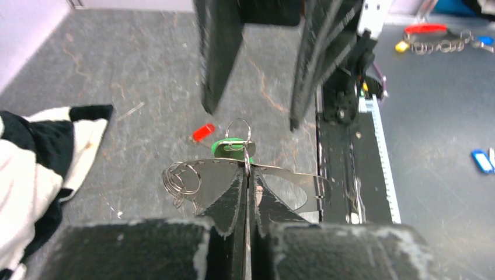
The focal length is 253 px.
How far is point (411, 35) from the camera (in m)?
0.649
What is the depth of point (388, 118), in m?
0.515
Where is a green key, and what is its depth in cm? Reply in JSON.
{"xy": [231, 146], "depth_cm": 14.5}
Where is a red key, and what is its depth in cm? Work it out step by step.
Location: (204, 132)
Opposite edges: (192, 140), (214, 125)
Apparent size = √((214 - 192)² + (140 - 125)²) = 27 px
Physical size ≈ 5.1 cm
Depth = focal length × physical size / apparent size = 253 × 5.1 / 27 = 47.8 cm
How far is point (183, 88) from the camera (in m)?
0.566
